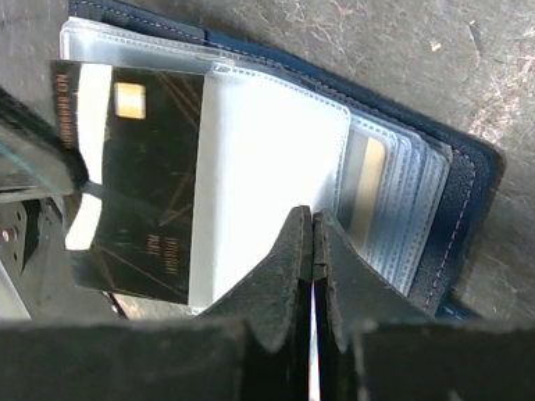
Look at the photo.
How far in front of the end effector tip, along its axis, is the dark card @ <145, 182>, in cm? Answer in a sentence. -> Only counting the approach direction, the dark card @ <145, 182> is forward of the fingertip plane by 2.7 cm.
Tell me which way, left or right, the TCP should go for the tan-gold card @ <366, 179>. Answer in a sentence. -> The tan-gold card @ <366, 179> is positioned to the gripper's right.
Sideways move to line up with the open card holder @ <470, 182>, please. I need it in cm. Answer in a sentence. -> The left-right offset of the open card holder @ <470, 182> with respect to the end effector is 3.8 cm right.
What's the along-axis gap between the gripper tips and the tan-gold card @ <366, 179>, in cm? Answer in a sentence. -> The fingertips would draw level with the tan-gold card @ <366, 179> after a forward move of 0.5 cm.
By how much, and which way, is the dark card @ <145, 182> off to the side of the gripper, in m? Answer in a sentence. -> The lateral move that lines the hand up with the dark card @ <145, 182> is 0.056 m left.
